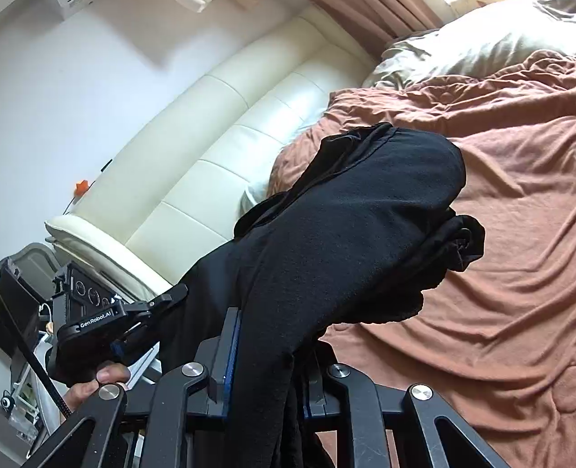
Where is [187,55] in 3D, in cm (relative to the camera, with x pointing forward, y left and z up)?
(114.9, 48.0, 91.1)

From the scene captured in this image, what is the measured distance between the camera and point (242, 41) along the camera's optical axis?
126.2 cm

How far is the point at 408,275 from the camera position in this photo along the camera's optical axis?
101 millimetres

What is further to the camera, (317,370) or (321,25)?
(321,25)

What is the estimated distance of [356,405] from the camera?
0.064m

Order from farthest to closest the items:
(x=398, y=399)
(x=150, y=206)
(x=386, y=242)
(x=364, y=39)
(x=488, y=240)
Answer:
1. (x=364, y=39)
2. (x=150, y=206)
3. (x=488, y=240)
4. (x=386, y=242)
5. (x=398, y=399)

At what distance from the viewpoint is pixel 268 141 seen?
112.8cm

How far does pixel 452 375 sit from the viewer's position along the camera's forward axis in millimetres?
249

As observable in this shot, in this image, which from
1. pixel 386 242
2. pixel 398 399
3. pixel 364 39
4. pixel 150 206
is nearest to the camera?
pixel 398 399

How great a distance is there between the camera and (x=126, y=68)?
3.360ft

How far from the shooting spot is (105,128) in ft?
3.313

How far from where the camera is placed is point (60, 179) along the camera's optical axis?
0.923 m

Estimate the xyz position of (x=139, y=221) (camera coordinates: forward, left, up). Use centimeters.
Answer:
(95.9, 55.6, 5.4)

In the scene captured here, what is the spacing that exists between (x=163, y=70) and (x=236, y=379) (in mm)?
1449

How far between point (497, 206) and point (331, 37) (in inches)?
60.08

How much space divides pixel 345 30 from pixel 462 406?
181.7 cm

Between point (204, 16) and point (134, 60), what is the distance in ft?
1.566

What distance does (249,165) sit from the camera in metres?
1.081

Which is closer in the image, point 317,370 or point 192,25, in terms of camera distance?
point 317,370

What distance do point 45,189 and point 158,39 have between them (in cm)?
92.2

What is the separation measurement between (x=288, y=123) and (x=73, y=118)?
1004 mm

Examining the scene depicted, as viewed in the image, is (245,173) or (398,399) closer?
(398,399)

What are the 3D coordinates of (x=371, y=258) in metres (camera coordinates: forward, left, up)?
(0.094, -0.029, -0.008)
